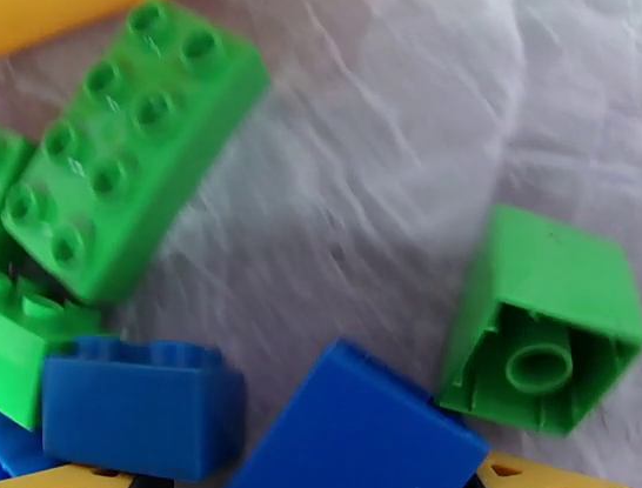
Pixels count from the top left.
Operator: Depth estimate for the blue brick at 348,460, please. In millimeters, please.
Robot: 72 millimeters
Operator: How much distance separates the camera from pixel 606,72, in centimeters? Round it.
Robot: 11 centimeters
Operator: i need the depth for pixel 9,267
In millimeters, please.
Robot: 107 millimeters
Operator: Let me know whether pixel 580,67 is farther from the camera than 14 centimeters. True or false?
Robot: False
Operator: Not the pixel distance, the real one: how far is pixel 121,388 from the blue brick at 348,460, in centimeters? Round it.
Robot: 4 centimeters
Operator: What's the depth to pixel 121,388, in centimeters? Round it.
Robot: 8 centimeters
